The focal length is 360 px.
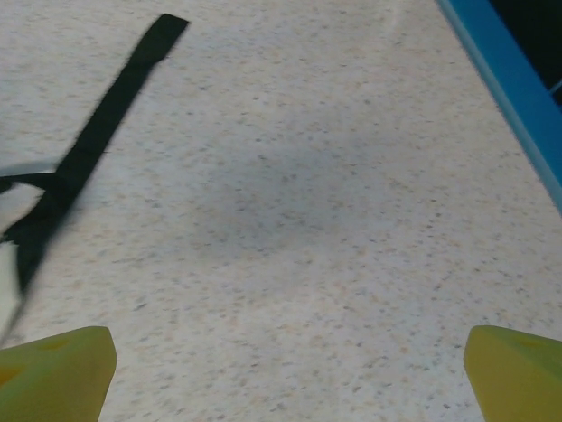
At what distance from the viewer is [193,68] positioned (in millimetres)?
298

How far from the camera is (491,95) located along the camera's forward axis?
12.17 inches

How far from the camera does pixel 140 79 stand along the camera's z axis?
289mm

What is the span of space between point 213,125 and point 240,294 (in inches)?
5.24

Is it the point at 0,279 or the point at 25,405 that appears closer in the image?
the point at 25,405

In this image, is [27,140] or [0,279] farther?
[27,140]

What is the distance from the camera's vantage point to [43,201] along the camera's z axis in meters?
0.241

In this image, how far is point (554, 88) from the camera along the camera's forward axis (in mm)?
317

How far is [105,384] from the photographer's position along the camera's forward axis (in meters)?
0.091

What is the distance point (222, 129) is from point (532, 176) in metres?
0.249

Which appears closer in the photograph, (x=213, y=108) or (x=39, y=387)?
(x=39, y=387)

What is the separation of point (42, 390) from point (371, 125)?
0.889 feet

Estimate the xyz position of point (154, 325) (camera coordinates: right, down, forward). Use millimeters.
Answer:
(-79, 72, 220)

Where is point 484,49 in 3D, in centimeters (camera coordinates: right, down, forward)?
(19.6, -15.6, 33.7)

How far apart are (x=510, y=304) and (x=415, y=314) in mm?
69

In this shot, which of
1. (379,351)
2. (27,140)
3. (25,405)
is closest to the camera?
(25,405)

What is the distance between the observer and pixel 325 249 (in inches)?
9.66

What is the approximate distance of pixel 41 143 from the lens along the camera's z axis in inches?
10.33

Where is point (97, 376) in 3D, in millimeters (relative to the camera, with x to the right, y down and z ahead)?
(-46, 41, 87)

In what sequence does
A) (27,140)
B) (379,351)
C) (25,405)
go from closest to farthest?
1. (25,405)
2. (379,351)
3. (27,140)

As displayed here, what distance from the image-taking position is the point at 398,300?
9.26 inches

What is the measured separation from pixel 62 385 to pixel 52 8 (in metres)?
0.357

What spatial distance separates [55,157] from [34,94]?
0.207 ft
